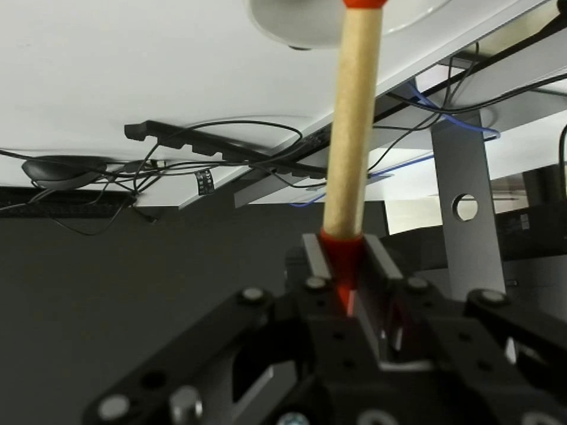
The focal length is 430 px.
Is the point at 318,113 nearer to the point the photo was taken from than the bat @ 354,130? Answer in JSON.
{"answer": false}
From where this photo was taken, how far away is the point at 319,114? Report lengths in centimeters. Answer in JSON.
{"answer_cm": 54.7}
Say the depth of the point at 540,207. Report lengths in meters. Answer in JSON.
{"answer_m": 0.647}
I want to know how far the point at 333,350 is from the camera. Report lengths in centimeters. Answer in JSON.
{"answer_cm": 9.3}
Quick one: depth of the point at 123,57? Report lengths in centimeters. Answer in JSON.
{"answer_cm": 35.7}
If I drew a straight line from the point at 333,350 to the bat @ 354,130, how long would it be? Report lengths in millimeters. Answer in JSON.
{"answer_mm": 78}
